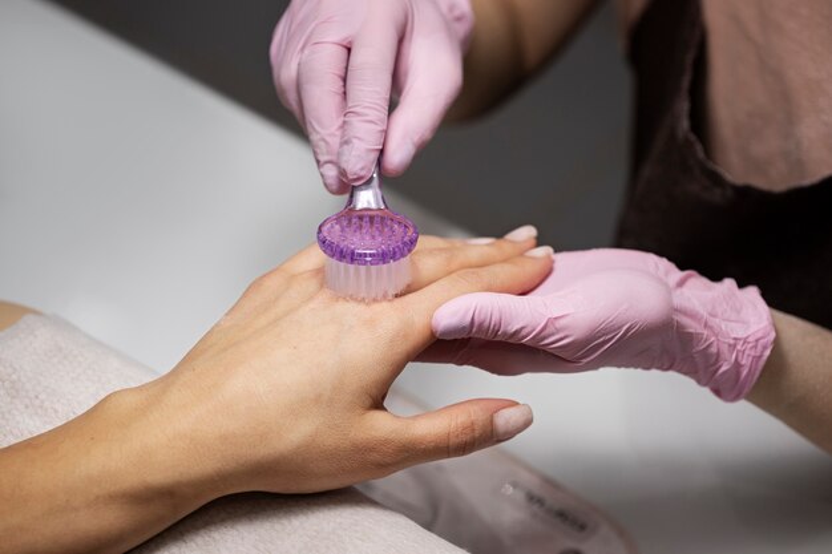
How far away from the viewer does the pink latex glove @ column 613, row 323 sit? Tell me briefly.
636 mm or so.
